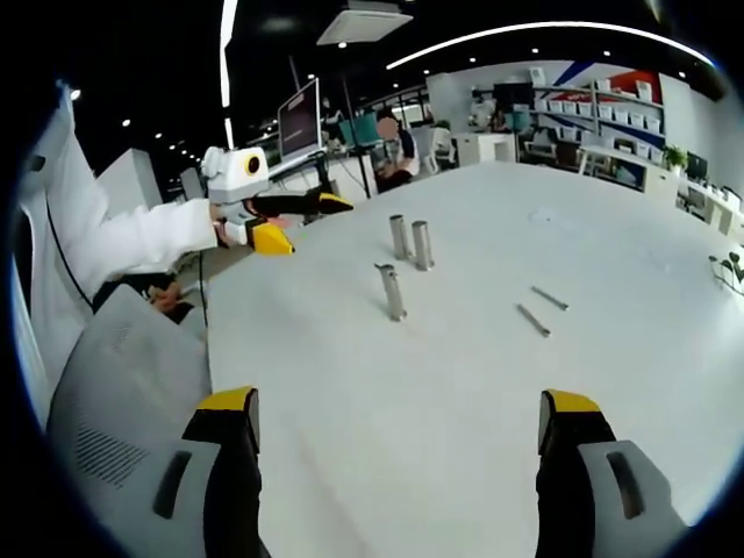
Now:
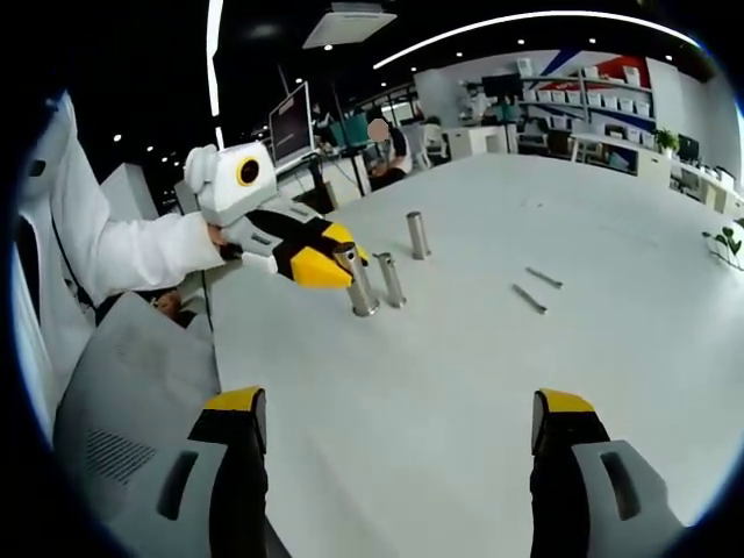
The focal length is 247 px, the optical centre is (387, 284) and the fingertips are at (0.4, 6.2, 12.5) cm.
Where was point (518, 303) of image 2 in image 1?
[522, 323]
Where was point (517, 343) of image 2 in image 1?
[519, 365]
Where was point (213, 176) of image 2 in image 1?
[226, 166]
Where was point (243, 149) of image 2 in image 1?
[248, 149]
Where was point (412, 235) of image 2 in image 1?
[416, 244]
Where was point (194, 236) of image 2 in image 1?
[197, 220]
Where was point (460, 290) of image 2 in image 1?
[463, 305]
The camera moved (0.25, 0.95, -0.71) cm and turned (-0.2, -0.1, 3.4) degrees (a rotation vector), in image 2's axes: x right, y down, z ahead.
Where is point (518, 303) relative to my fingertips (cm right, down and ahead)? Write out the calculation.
In image 1: (522, 323)
Lens distortion: large, but it has little effect on this depth
Corrected for the turn = (522, 323) rotated by (0.2, 0.1, -3.4) degrees = (525, 314)
Shift in y = 314 − 303 = 11 px
Pixels from centre = 314 − 284 = 30 px
Depth = (focal length × move down − pixels from centre × move ahead) / shift = (247 × 0.95 − 30 × (-0.71)) / 11 = (234.65 − (-21.3)) / 11 = 255.95 / 11 = 23.3 cm
Right of the camera ≈ 13.8 cm
Down from the camera ≈ 1.9 cm
Offset = (right, down, depth) − fingertips = (13.8, 1.9, 23.3) − (0.4, 6.2, 12.5) = (13.4, -4.3, 10.8) cm
Would the fingertips close on that exact spot? no
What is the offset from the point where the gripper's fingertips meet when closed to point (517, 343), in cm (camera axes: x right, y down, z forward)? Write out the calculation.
In image 1: (519, 365)
Lens distortion: too large to triangulate
Depth ≈ 19.2 cm
Right of the camera ≈ 11.5 cm
Down from the camera ≈ 5.2 cm
Offset = (right, down, depth) − fingertips = (11.5, 5.2, 19.2) − (0.4, 6.2, 12.5) = (11.1, -1.0, 6.7) cm
Would the fingertips close on that exact spot? no
